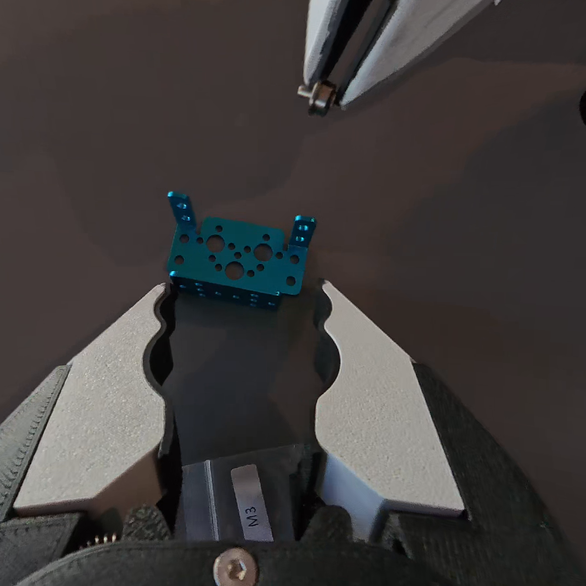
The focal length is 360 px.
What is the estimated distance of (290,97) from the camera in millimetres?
186

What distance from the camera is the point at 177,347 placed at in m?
0.14

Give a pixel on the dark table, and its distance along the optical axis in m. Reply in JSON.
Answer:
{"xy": [1, 118], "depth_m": 0.162}

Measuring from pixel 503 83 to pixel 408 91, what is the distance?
47 millimetres

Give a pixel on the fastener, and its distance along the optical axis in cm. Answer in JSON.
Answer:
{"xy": [318, 97], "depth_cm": 9.9}

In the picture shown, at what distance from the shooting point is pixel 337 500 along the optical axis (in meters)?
0.07

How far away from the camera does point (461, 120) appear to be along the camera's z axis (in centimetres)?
19.4

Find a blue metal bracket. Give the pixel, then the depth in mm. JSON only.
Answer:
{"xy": [235, 259], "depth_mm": 141}

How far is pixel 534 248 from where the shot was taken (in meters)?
0.18

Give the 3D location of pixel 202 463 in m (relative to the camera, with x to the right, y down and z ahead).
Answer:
(-0.035, 0.066, 0.132)

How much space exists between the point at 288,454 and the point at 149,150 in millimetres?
148

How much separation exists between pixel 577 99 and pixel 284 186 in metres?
0.15

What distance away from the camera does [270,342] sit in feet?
0.49

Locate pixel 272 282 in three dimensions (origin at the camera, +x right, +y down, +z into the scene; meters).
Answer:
(-0.009, -0.003, 0.140)

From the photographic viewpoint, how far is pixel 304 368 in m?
0.15

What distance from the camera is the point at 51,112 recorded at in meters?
0.17

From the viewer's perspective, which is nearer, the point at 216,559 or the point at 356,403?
the point at 216,559

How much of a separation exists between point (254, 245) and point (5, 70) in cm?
15.8

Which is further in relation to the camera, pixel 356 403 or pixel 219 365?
pixel 219 365
